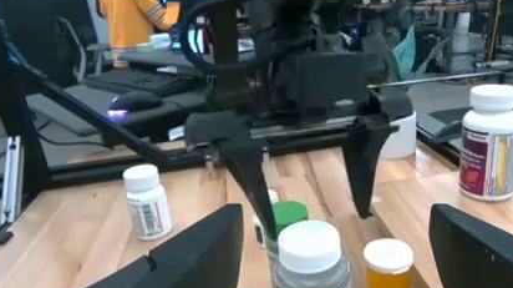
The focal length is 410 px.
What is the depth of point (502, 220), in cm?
44.2
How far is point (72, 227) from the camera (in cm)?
59.3
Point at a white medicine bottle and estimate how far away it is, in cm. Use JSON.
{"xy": [147, 198], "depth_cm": 52.4}
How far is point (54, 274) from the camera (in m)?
0.489
